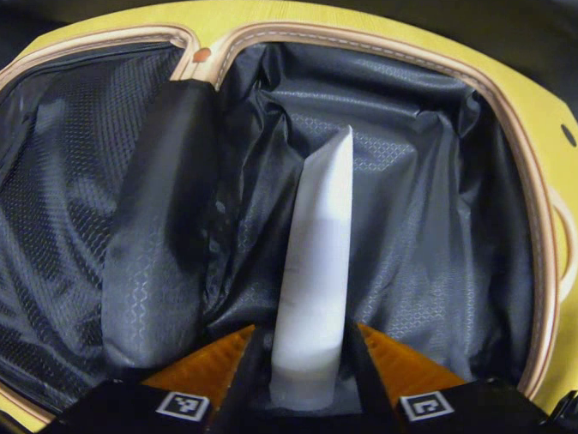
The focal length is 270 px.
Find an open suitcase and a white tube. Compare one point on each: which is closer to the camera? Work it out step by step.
Open suitcase: pixel (364, 188), depth ≈ 18.1 cm
White tube: pixel (317, 273), depth ≈ 12.8 cm
Compare the depths: 12.8 < 18.1
Closer: white tube
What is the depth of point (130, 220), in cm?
8.7
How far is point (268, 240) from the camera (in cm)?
15.3
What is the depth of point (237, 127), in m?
0.155
